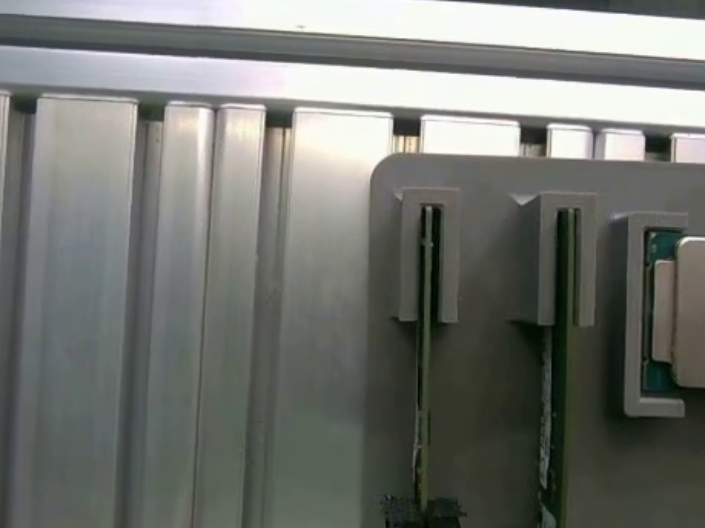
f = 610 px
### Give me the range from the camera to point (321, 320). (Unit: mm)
186 mm

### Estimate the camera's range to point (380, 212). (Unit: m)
0.184 m

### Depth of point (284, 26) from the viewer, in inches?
7.6 in

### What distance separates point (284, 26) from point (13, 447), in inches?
6.1 in

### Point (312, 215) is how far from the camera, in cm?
18.9 cm

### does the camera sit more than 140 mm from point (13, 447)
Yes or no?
yes

